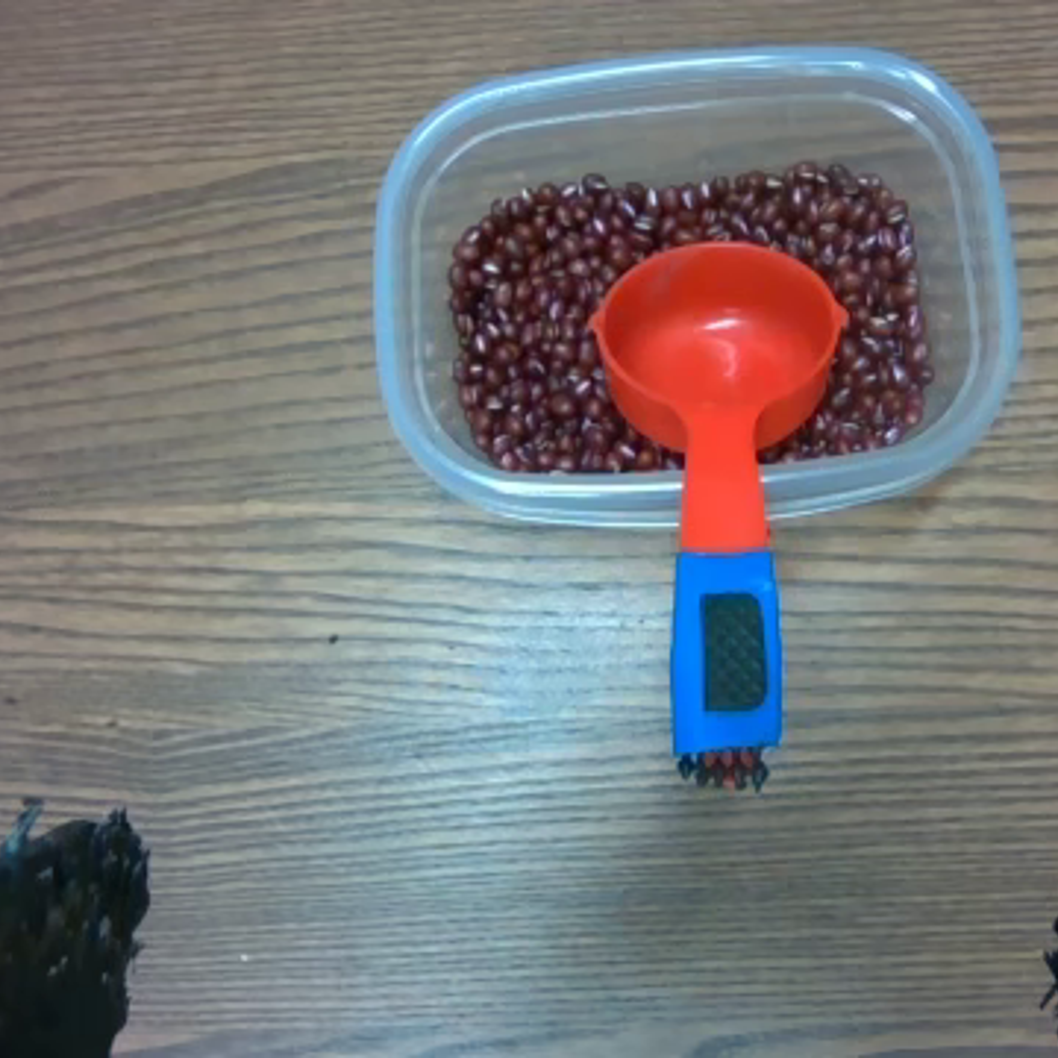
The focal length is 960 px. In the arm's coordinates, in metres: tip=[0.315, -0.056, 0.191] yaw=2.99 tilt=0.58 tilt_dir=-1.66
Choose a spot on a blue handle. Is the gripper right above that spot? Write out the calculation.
Blue handle: at (724, 656)
Where the gripper would land: (644, 735)
Offset right in the image: about 0.018 m
Offset up in the image: about 0.023 m
Image right, in the arm's axes = (cos(yaw), sin(yaw)) = (cos(2.99), sin(2.99)) = (-0.989, 0.151)
Image up, in the arm's axes = (-sin(yaw), cos(yaw)) = (-0.151, -0.989)
Move = offset right * image right + offset up * image up = 0.018 * (-0.989, 0.151) + 0.023 * (-0.151, -0.989) = (-0.021, -0.020) m
New position = tip + move = (0.315, -0.056) + (-0.021, -0.020) = (0.294, -0.076) m
Length of the move = sqrt((-0.021)^2 + (-0.020)^2) = 0.029 m
Lined up (within 0.02 m)? 0.029 >= 0.02, so no
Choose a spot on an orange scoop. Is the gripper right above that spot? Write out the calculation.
Orange scoop: at (718, 321)
Where the gripper would land: (644, 735)
Offset right in the image: about 0.022 m
Offset up in the image: about 0.122 m
Image right, in the arm's axes = (cos(yaw), sin(yaw)) = (cos(2.99), sin(2.99)) = (-0.989, 0.151)
Image up, in the arm's axes = (-sin(yaw), cos(yaw)) = (-0.151, -0.989)
Move = offset right * image right + offset up * image up = 0.022 * (-0.989, 0.151) + 0.122 * (-0.151, -0.989) = (-0.040, -0.117) m
New position = tip + move = (0.315, -0.056) + (-0.040, -0.117) = (0.275, -0.173) m
Length of the move = sqrt((-0.040)^2 + (-0.117)^2) = 0.124 m
Lined up (within 0.02 m)? 0.124 >= 0.02, so no
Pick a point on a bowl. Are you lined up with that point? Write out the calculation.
Bowl: at (692, 116)
Where the gripper would land: (644, 735)
Offset right in the image: about 0.013 m
Offset up in the image: about 0.166 m
Image right, in the arm's axes = (cos(yaw), sin(yaw)) = (cos(2.99), sin(2.99)) = (-0.989, 0.151)
Image up, in the arm's axes = (-sin(yaw), cos(yaw)) = (-0.151, -0.989)
Move = offset right * image right + offset up * image up = 0.013 * (-0.989, 0.151) + 0.166 * (-0.151, -0.989) = (-0.038, -0.162) m
New position = tip + move = (0.315, -0.056) + (-0.038, -0.162) = (0.277, -0.218) m
Length of the move = sqrt((-0.038)^2 + (-0.162)^2) = 0.166 m
Lined up (within 0.02 m)? 0.166 >= 0.02, so no
